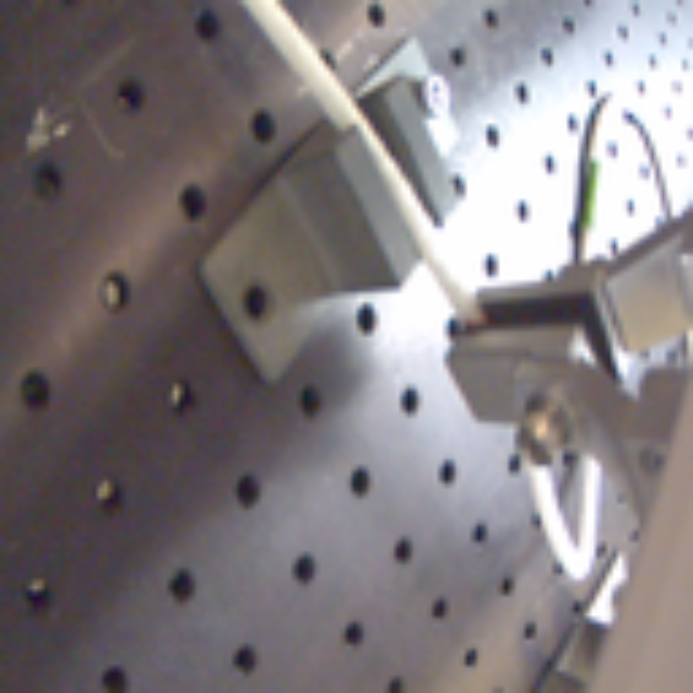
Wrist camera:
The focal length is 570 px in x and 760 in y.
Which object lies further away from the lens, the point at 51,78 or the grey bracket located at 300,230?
The grey bracket located at 300,230
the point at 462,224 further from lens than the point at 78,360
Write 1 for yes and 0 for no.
1
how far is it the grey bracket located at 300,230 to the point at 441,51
2.9in
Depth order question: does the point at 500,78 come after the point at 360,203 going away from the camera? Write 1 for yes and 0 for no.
1
